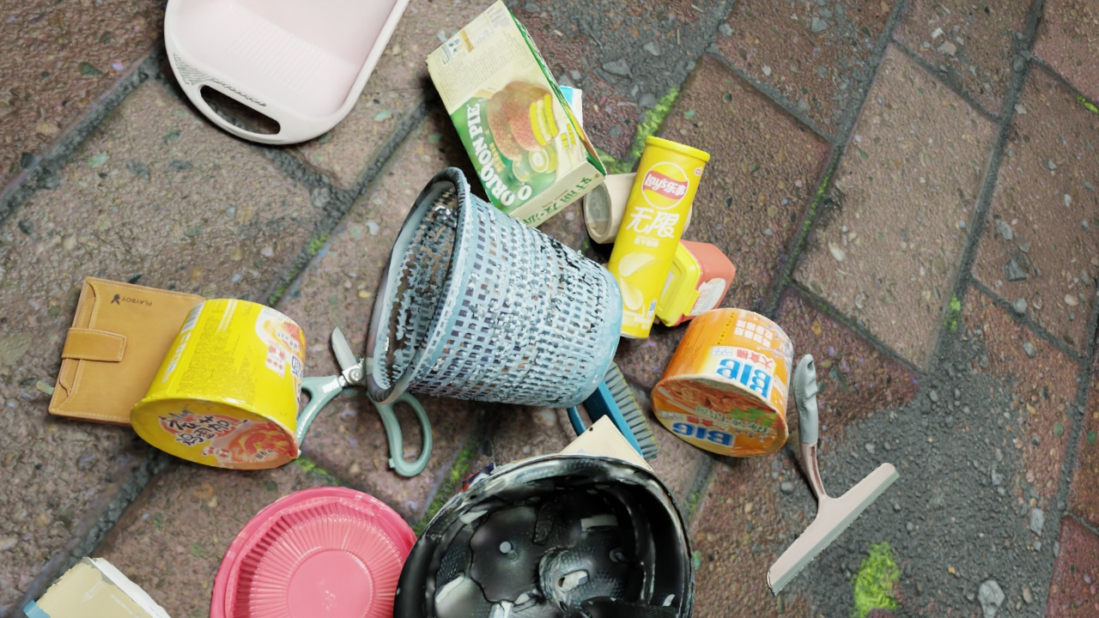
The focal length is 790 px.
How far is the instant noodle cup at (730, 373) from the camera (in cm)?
87.6
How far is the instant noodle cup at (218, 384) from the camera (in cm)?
69.9
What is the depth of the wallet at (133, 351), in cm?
72.3
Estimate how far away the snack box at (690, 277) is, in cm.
91.9
